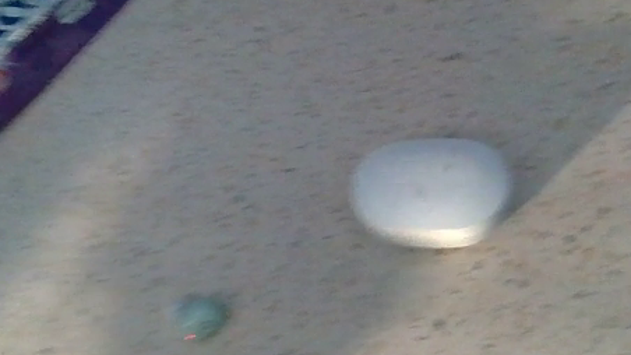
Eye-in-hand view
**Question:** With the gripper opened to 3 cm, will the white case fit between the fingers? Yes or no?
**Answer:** No.

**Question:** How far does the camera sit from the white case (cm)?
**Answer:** Approximately 20.5 cm.

